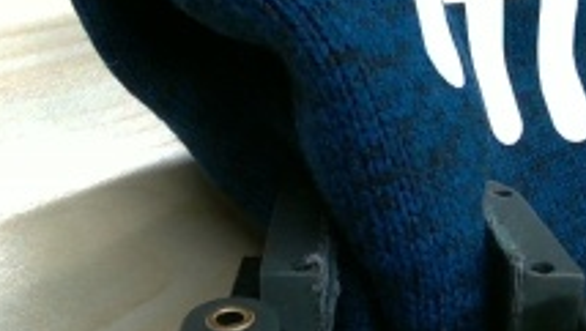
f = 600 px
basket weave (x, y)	Not visible
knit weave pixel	<379, 121>
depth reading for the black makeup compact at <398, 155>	Can't see any black makeup compact
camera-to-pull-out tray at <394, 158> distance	Not in the image
